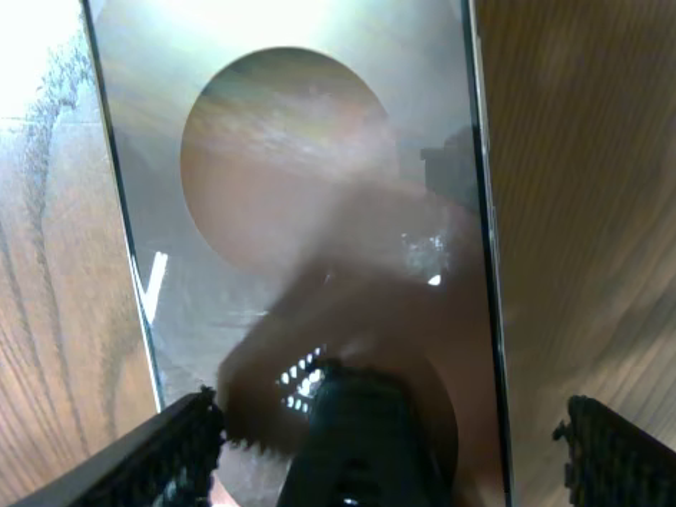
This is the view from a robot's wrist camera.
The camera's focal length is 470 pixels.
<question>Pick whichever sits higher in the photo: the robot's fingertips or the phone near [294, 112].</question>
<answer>the phone near [294, 112]</answer>
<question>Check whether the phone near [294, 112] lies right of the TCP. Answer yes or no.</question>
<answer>no</answer>
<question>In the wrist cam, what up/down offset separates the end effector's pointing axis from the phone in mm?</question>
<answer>up: 46 millimeters</answer>
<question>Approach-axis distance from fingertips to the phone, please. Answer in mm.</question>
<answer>104 millimeters</answer>
